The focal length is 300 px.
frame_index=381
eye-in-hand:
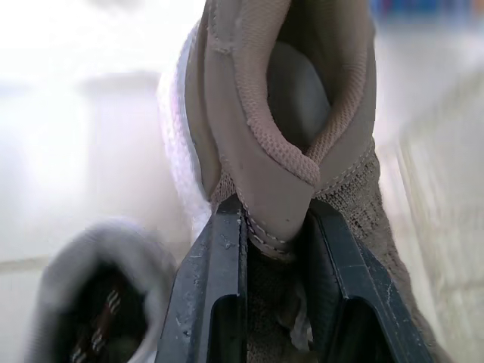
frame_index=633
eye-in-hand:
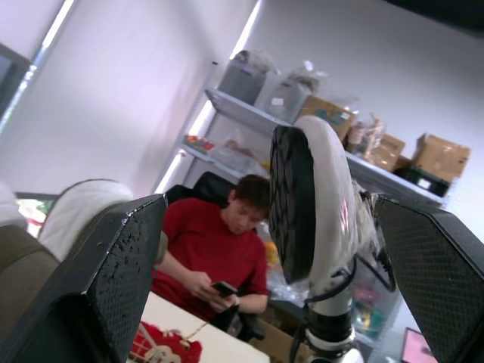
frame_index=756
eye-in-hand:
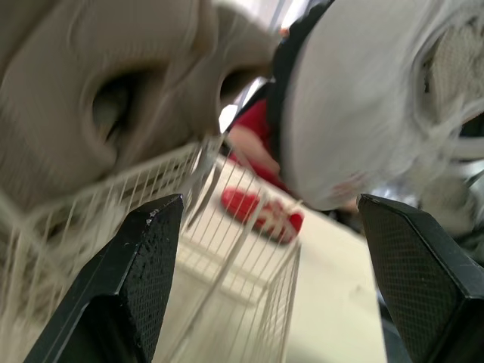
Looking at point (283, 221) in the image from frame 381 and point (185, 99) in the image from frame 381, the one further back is point (185, 99) in the image from frame 381.
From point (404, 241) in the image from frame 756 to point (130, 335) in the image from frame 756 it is 2.6 inches.
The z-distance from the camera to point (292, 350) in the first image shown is 3.3 inches.
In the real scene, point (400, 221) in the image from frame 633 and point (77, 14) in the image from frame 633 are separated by 48.8 inches, point to point.
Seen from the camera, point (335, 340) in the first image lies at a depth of 2.5 inches.
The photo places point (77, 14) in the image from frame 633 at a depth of 39.5 inches.
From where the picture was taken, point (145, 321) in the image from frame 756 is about 2.6 inches away.
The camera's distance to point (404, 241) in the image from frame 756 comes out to 2.9 inches.
